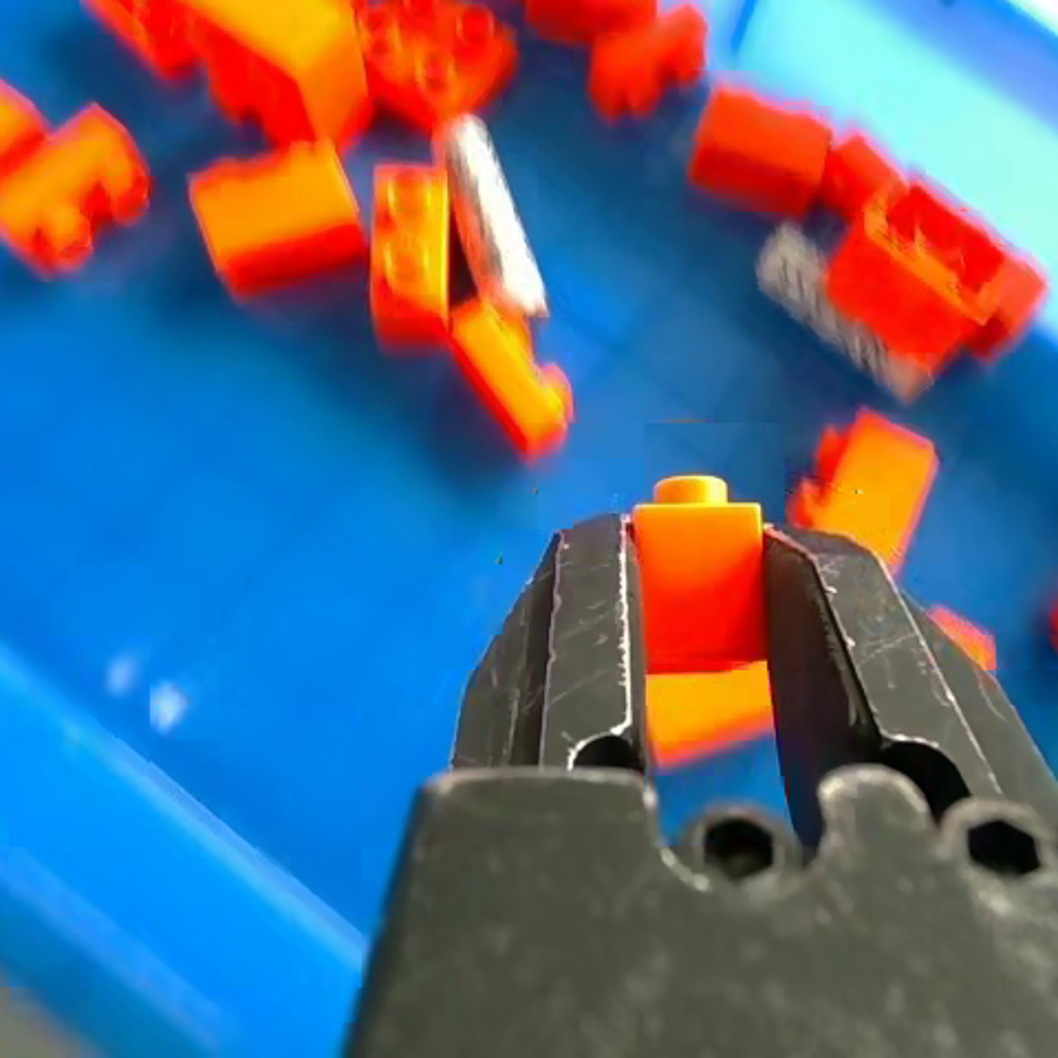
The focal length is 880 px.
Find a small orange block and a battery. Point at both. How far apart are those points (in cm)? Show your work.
Small orange block: pixel (278, 214), depth: about 18.0 cm
Battery: pixel (499, 254), depth: about 19.0 cm
Difference across the image: about 4.5 cm
Depth difference = 19.0 - 18.0 = 1.0 cm
Total distance = sqrt(difference across the image^2 + depth difference^2) = sqrt(4.5^2 + 1.0^2) = 4.6 cm
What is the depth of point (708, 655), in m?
0.107
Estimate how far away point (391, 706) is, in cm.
17.7
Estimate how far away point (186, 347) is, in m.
0.187
